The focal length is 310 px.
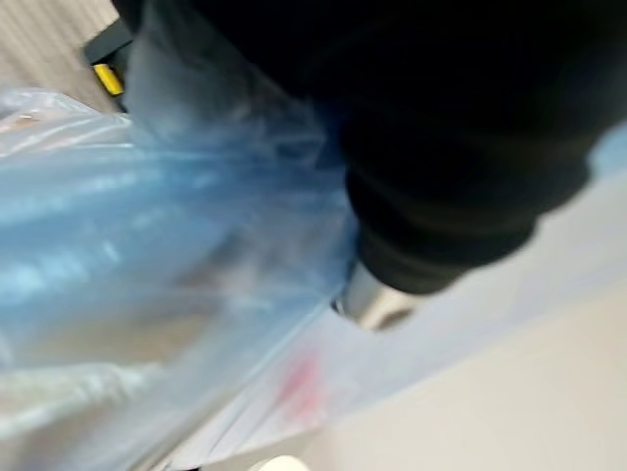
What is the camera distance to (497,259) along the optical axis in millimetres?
88

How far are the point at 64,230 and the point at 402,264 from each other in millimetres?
162

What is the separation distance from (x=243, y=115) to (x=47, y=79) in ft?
3.781

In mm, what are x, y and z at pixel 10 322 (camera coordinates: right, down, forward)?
(-129, 29, 127)

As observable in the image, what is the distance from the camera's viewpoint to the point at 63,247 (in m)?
0.147

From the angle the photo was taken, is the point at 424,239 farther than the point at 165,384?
No

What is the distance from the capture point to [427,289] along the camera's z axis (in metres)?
0.111

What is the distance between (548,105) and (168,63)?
11.9 centimetres

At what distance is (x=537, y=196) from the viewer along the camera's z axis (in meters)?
0.068

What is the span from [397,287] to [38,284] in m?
0.160

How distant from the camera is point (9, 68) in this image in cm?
75.8

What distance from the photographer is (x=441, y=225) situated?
0.079 meters

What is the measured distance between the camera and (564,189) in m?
0.067

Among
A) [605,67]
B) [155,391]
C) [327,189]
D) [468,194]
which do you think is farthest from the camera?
[155,391]

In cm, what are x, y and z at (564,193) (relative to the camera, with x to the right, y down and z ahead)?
(5.4, -1.3, 6.8)

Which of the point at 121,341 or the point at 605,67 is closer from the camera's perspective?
the point at 605,67

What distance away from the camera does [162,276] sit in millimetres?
145
